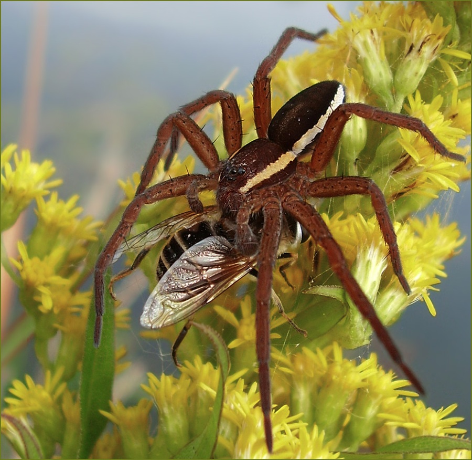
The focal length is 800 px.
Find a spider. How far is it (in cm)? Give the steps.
Pixel: (270, 191)
Edge pixels: (267, 446), (314, 33)
Apparent size = sqrt((314 - 267)**2 + (446 - 33)**2) = 416 px
Real size ~ 3.2 cm
Distance from the camera = focal length * real size / apparent size = 800 * 3.2 / 416 = 6.2 cm
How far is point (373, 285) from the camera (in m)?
0.055
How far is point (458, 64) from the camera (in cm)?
6.0
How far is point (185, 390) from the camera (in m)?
0.056
